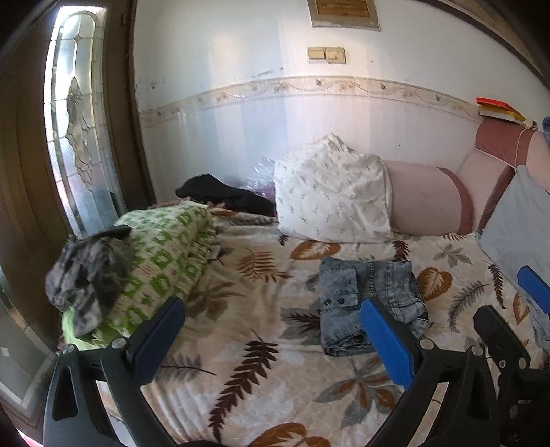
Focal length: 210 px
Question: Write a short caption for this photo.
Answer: Bedroom seen past a robot gripper

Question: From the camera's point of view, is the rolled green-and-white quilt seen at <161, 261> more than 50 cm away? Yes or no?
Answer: No.

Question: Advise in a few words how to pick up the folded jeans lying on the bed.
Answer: Pinch a thick fold, lift slowly

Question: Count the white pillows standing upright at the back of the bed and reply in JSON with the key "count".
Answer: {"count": 1}

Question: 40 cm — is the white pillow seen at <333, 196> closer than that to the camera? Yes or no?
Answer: No.

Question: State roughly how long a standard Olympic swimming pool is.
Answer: 50 metres

